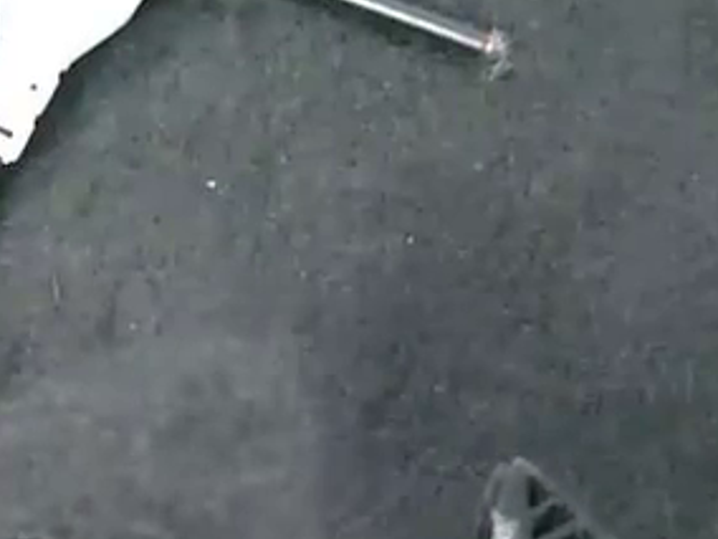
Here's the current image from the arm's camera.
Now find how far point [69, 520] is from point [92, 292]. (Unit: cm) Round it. 3 cm.
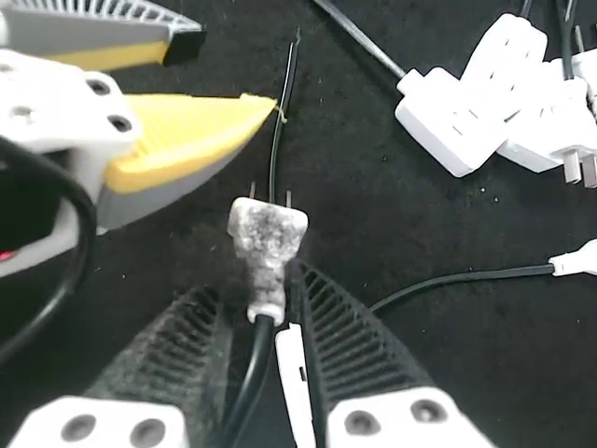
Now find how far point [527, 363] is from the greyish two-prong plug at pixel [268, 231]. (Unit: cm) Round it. 16 cm.
